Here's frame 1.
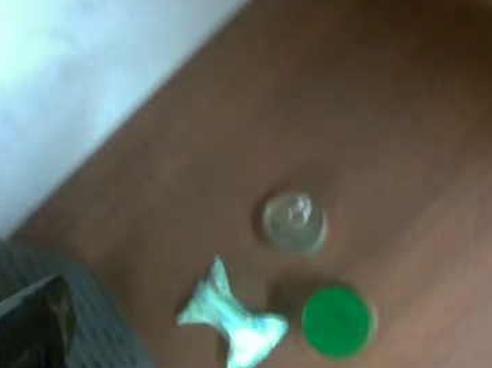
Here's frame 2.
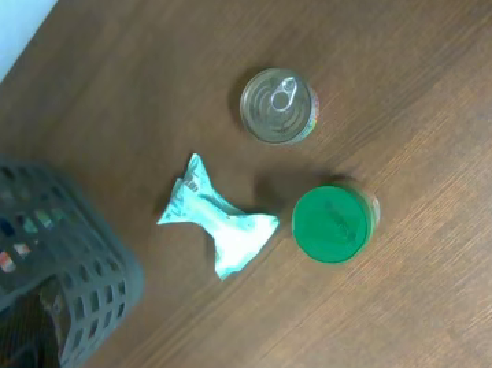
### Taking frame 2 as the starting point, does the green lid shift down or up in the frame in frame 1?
Down

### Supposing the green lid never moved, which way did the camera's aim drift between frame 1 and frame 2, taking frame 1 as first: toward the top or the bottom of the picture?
The bottom

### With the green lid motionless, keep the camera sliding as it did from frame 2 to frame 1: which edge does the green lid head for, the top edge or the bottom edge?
The bottom edge

